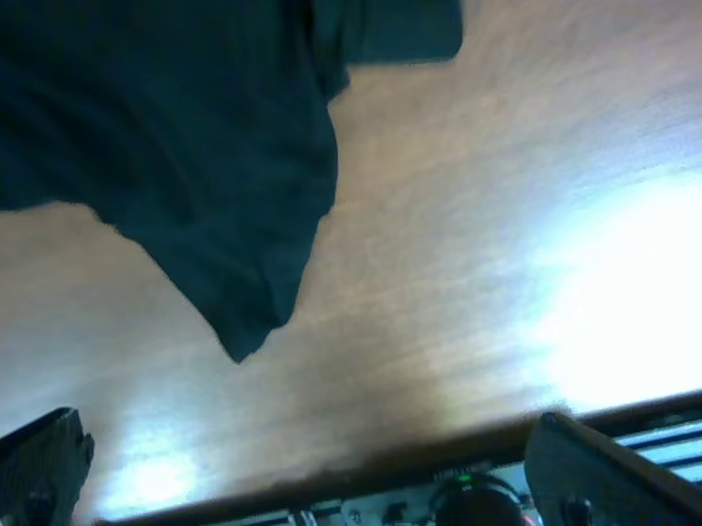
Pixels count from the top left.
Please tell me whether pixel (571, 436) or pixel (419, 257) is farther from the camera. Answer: Pixel (419, 257)
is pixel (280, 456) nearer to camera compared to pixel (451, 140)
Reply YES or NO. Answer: NO
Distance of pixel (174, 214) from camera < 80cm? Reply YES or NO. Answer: YES
